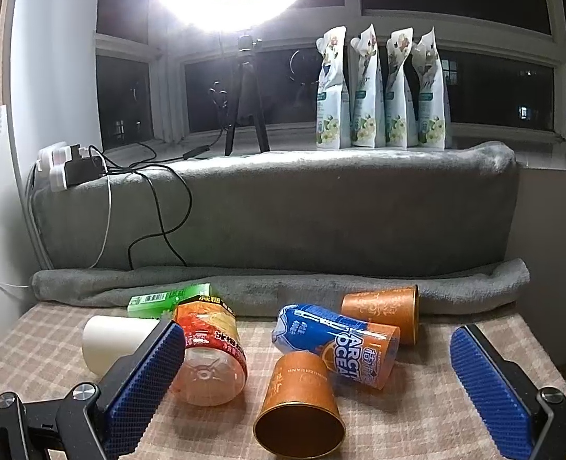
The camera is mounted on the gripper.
point (187, 36) range from camera: 40.1 inches.
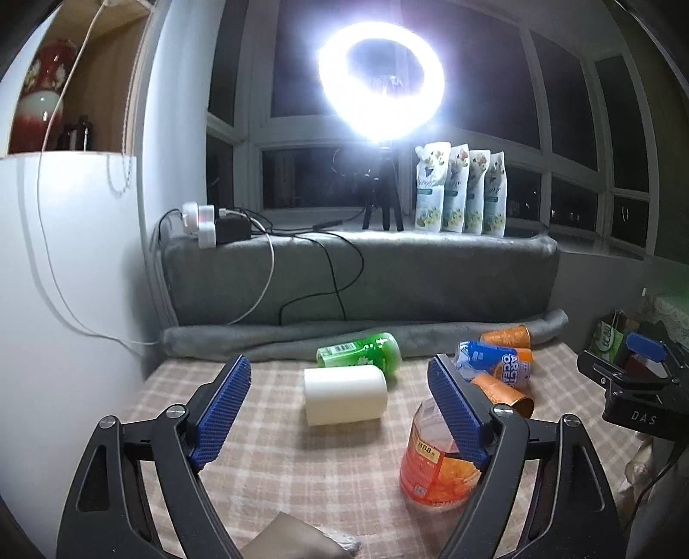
point (341, 461) range from camera: 9.8 inches.
